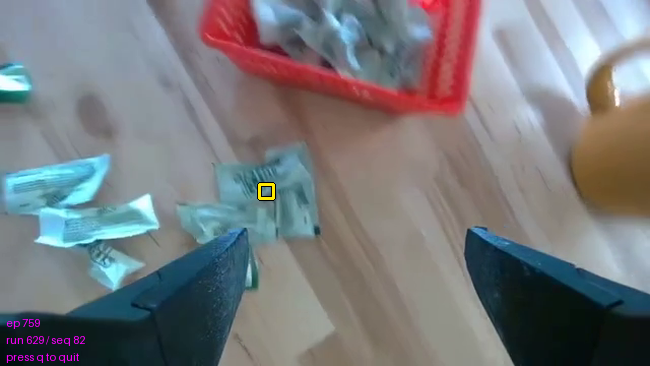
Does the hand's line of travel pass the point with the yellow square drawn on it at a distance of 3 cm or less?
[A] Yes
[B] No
B

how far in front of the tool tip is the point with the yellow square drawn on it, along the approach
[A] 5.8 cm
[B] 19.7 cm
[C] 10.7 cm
C

